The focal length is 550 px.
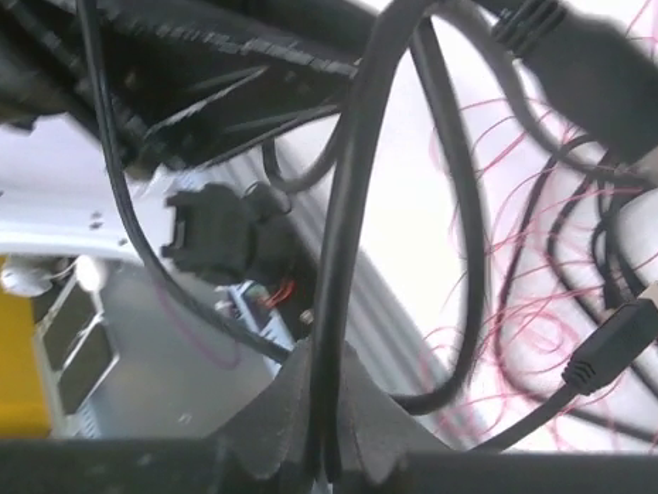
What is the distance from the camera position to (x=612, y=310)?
1.264ft

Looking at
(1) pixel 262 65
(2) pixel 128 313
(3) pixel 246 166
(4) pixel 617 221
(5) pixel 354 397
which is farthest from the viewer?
(2) pixel 128 313

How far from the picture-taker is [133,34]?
17.6 cm

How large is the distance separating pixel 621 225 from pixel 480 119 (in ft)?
0.508

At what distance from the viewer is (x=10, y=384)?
2.074m

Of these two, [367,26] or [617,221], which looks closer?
[367,26]

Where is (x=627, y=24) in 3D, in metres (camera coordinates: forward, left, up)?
(0.429, -0.226, 0.168)

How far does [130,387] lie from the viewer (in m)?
0.750

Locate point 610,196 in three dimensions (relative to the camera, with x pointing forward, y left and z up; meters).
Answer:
(0.403, -0.205, 0.037)

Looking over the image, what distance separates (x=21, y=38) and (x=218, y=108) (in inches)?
2.57

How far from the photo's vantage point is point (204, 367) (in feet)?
2.172

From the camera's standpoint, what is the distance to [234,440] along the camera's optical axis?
0.077 m

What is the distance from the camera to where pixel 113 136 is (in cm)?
19.8

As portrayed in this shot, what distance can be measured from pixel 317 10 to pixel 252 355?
0.474 metres

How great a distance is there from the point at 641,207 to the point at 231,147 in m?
0.317

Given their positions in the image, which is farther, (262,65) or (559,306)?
(559,306)

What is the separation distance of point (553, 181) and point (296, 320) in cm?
28.0

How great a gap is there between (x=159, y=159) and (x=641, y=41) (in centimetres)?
38.3

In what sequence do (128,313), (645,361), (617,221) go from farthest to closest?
(128,313) > (617,221) > (645,361)

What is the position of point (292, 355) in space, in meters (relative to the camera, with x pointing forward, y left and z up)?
(0.122, 0.008, -0.024)

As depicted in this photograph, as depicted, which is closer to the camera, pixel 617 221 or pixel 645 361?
pixel 645 361

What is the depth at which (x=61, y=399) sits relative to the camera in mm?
838

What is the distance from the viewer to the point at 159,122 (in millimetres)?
203
